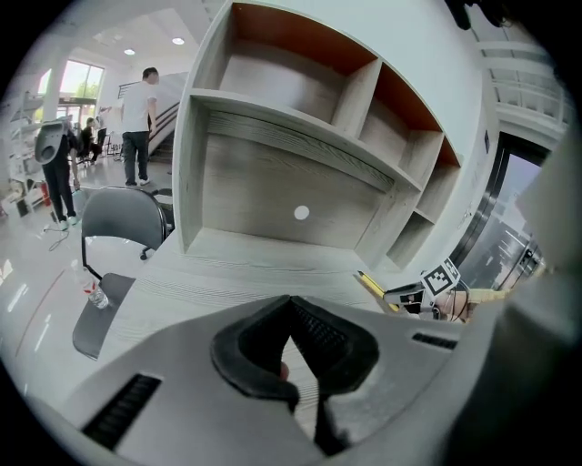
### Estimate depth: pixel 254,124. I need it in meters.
0.267

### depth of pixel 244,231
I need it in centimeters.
43.5

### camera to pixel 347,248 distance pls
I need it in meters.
0.574

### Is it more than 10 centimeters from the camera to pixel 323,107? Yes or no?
Yes

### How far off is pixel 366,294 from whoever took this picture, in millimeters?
357

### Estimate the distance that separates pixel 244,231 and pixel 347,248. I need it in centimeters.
43.4

